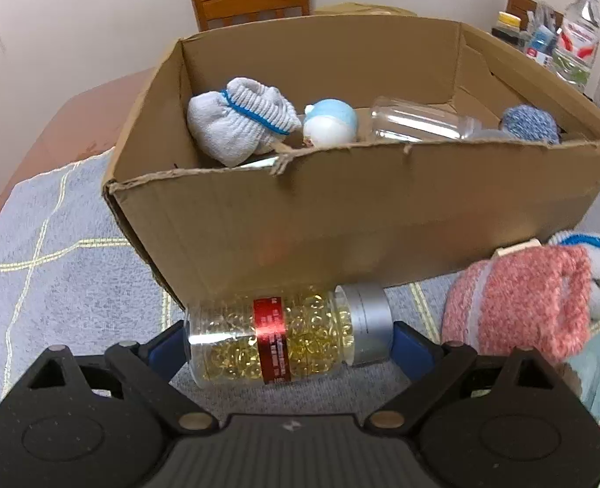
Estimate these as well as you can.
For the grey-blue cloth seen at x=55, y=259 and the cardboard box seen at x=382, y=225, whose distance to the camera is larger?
The grey-blue cloth.
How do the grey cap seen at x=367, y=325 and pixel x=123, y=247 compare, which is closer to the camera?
The grey cap seen at x=367, y=325.
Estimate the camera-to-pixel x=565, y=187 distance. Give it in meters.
0.13 m.
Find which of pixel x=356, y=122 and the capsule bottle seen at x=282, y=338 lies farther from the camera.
Pixel x=356, y=122.
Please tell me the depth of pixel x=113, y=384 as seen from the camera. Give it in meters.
0.08 m.
